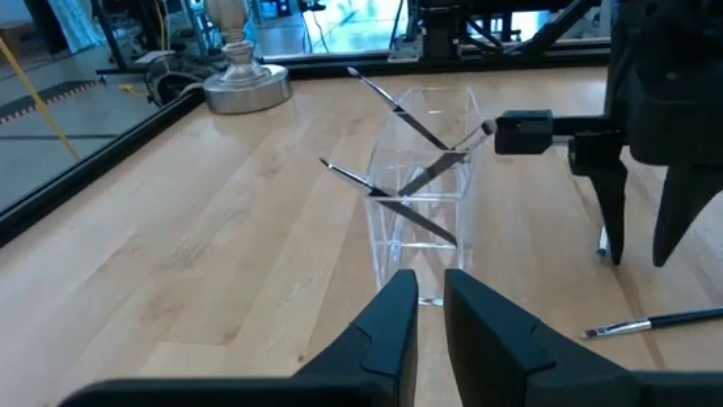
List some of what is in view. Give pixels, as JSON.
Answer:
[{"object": "tray", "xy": [423, 181]}]

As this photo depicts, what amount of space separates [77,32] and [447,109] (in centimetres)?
442.9

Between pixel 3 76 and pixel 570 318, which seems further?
pixel 3 76

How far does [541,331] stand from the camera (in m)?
0.069

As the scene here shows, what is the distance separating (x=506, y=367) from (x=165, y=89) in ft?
2.450

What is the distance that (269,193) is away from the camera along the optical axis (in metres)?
0.403

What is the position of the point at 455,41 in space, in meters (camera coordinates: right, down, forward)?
(0.145, -0.250, 0.648)

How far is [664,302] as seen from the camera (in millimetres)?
237

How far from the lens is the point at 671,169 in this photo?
0.214 meters

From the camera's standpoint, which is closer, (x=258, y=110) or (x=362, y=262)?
(x=362, y=262)

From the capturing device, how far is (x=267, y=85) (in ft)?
1.985

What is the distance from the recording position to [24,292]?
32.0 cm

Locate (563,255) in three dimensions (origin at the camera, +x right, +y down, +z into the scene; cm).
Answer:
(13.8, 3.6, 28.1)

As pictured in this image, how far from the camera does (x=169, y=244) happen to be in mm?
352

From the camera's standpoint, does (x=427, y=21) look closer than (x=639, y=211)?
No

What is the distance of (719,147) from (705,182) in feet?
0.122

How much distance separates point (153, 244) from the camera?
1.164ft

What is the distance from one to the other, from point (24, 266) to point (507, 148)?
1.244 feet
